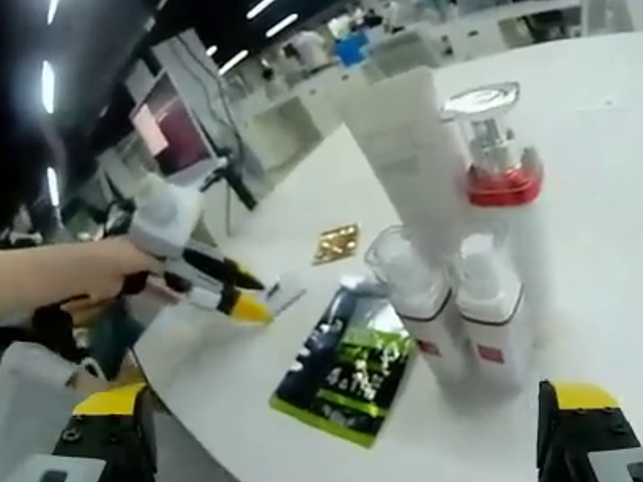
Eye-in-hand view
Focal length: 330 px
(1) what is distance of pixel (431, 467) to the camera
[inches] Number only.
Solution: 6.5
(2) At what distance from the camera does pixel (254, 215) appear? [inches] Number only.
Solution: 28.5
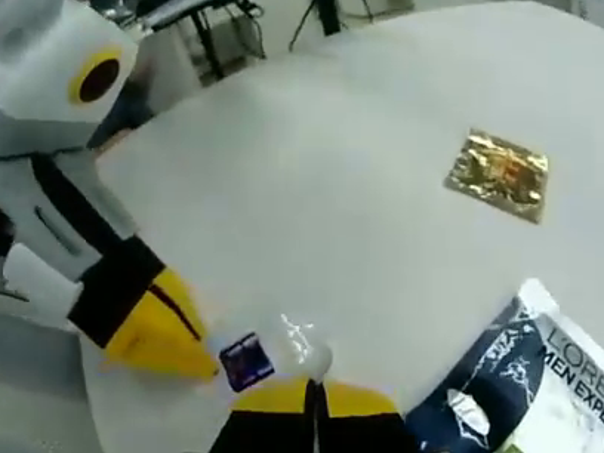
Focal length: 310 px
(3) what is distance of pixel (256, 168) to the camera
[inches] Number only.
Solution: 9.1
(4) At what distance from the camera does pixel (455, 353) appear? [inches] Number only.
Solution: 4.5
